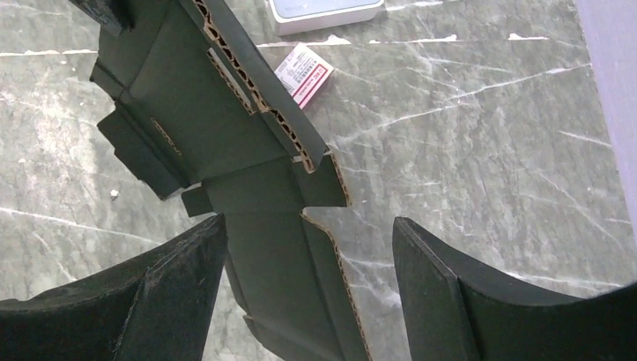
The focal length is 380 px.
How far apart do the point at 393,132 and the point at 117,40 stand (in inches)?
9.14

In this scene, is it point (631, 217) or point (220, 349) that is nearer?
point (220, 349)

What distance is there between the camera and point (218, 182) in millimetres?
232

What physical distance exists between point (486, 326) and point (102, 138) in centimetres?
31.0

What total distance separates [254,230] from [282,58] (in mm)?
185

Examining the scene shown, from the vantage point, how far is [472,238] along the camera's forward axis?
347mm

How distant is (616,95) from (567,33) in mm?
83

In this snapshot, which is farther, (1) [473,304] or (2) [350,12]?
(2) [350,12]

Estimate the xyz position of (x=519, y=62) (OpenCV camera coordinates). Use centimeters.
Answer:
(20.8, -12.2, 39.0)

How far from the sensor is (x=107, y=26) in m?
0.172

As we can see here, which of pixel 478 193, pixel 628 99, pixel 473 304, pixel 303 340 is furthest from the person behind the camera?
pixel 628 99

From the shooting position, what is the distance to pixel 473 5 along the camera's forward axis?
1.278 feet

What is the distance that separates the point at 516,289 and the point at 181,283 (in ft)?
0.266

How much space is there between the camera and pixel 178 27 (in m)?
0.146

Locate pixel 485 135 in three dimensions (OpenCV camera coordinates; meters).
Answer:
(0.162, -0.044, 0.367)

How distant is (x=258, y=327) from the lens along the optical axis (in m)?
0.266

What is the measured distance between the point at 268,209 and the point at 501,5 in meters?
0.359

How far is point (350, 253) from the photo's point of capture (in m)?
0.322

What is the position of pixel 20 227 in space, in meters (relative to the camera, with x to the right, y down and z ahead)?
(-0.215, 0.034, 0.276)

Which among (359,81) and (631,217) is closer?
(359,81)

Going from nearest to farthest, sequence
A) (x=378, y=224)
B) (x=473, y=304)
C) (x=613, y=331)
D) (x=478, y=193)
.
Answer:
1. (x=613, y=331)
2. (x=473, y=304)
3. (x=378, y=224)
4. (x=478, y=193)

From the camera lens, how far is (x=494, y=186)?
36.0 cm

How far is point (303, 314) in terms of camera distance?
21.1 cm
